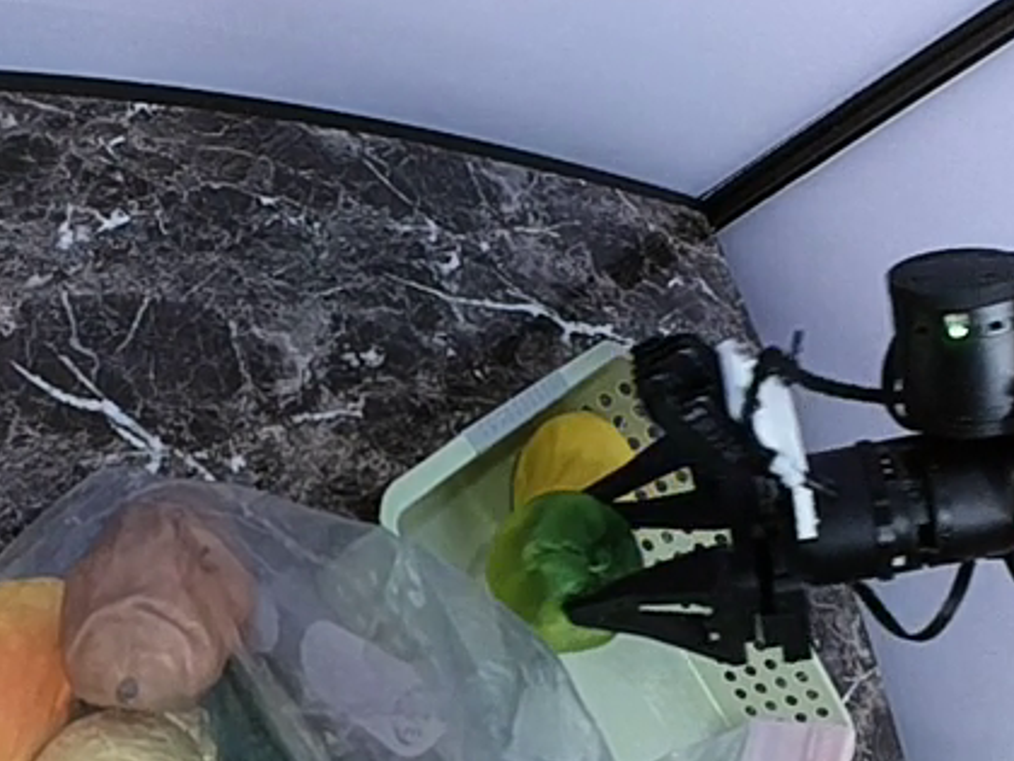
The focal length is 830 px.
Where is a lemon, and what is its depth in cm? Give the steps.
Pixel: (573, 450)
Endpoints: (516, 480), (615, 430)
Size in pixels = √((615 − 516)² + (480 − 430)²) = 111 px
Actual size ≈ 6.1 cm
Depth = focal length × actual size / size in pixels = 830 × 6.1 / 111 = 45.6 cm
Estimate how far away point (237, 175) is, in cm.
43.5
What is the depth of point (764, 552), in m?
0.31
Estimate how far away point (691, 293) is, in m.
0.70
